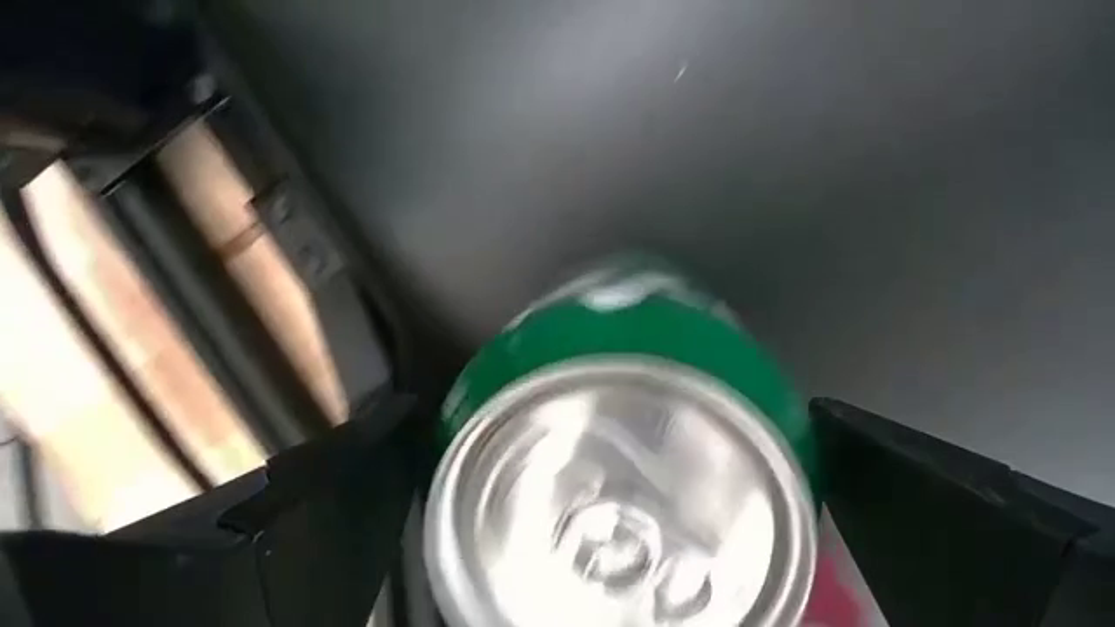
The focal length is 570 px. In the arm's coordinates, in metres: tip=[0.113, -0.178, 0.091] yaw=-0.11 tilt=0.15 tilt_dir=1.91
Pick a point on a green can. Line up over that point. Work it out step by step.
Green can: pixel (621, 471)
Spot straight below the gripper: (615, 417)
Offset right in the picture ≈ 0.001 m
Offset up in the picture ≈ 0.003 m
Picture right, in the arm's axes = (cos(yaw), sin(yaw)) = (cos(-0.11), sin(-0.11)) = (0.994, -0.110)
Picture up, in the arm's axes = (-sin(yaw), cos(yaw)) = (0.110, 0.994)
Move = offset right × picture right + offset up × picture up = 0.001 × (0.994, -0.110) + 0.003 × (0.110, 0.994) = (0.001, 0.003) m
New position = tip + move = (0.113, -0.178) + (0.001, 0.003) = (0.114, -0.175) m
Length of the move = √(0.001² + 0.003²) = 0.003 m
Lined up already (within 0.02 m)? 0.003 < 0.02, so yes
